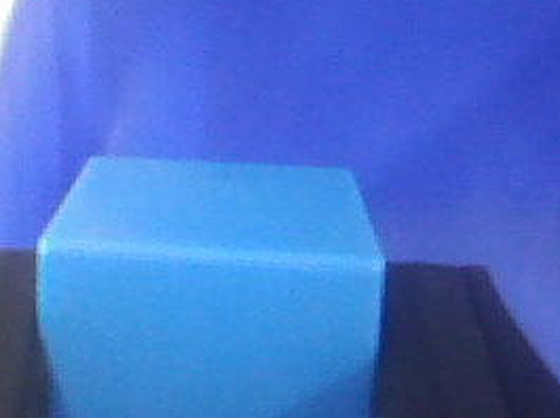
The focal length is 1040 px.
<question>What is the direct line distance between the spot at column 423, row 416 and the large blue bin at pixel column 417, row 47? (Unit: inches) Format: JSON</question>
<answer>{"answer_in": 20.0}</answer>
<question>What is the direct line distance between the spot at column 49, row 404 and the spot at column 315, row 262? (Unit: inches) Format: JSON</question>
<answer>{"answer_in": 1.2}</answer>
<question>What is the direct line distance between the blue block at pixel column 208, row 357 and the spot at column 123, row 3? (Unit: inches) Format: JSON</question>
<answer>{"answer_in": 18.6}</answer>
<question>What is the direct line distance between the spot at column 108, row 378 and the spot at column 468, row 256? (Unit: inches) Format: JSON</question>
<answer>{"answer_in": 20.1}</answer>
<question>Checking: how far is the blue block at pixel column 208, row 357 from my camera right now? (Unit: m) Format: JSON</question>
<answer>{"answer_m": 0.107}</answer>
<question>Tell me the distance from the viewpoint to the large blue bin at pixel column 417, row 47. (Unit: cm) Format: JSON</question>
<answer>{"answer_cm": 58.5}</answer>
